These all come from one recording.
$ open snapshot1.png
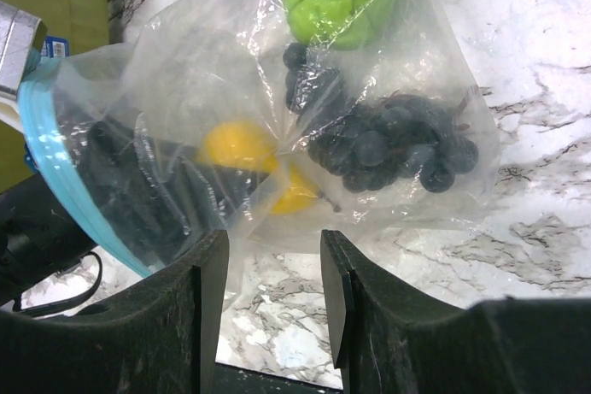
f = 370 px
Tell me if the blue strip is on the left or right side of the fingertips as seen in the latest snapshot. left
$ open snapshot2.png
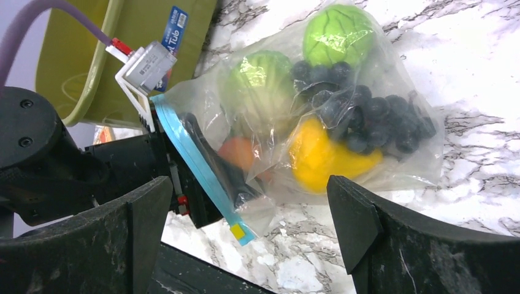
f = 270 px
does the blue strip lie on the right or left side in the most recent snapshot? left
